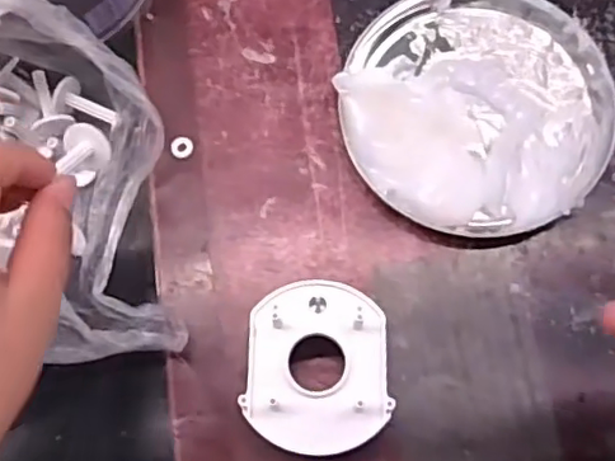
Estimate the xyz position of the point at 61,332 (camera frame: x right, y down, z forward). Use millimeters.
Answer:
(-108, 45, 313)

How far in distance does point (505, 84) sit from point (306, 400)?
185mm

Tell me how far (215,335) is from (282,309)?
0.041 metres

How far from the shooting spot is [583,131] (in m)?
0.352

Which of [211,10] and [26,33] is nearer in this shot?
[26,33]

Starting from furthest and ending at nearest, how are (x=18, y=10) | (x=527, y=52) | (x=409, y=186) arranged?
(x=527, y=52) → (x=409, y=186) → (x=18, y=10)

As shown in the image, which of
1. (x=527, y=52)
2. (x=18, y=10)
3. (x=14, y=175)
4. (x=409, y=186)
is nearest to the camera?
(x=14, y=175)

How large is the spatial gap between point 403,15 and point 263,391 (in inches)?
7.98

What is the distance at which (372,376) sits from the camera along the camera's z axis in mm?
296

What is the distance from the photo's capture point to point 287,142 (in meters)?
0.355

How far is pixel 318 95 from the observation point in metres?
0.361

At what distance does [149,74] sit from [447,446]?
231 mm

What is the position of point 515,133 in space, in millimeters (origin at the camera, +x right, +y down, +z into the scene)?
(101, -47, 350)

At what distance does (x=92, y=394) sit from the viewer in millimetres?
335

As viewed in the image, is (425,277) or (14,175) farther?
(425,277)

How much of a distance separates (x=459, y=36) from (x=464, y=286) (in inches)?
5.11

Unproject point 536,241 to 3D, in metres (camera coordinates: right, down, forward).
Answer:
(0.108, 0.005, 0.341)

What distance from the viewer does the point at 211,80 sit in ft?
1.193

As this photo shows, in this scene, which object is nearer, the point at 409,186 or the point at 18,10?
the point at 18,10

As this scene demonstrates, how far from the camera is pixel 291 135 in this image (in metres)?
0.356

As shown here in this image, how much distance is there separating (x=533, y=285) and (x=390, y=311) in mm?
67

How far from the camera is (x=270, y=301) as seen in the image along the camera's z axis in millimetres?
310

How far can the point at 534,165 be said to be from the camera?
0.345 m
